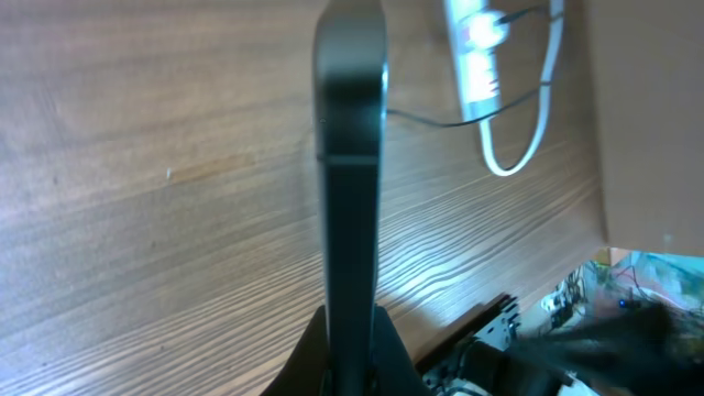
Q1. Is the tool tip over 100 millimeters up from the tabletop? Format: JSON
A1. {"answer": true}

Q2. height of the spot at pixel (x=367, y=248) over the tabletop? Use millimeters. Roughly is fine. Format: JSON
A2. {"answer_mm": 336}

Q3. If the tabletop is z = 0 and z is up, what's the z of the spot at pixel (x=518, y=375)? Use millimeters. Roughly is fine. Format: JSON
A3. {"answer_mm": 122}

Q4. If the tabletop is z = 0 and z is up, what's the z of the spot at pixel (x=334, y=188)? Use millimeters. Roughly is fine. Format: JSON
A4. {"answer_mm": 338}

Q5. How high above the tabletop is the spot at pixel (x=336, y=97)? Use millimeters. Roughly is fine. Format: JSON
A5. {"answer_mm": 343}

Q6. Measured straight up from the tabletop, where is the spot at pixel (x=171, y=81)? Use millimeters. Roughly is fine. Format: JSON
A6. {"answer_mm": 0}

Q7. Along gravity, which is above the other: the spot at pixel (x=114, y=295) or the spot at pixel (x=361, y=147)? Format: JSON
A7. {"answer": "spot at pixel (x=361, y=147)"}

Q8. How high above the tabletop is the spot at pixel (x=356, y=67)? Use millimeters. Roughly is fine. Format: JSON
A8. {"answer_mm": 345}

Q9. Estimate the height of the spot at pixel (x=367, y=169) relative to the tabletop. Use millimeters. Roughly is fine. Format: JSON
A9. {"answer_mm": 341}

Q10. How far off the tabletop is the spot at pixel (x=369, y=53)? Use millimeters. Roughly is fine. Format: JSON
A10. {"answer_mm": 346}

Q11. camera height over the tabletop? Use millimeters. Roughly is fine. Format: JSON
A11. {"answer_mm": 382}

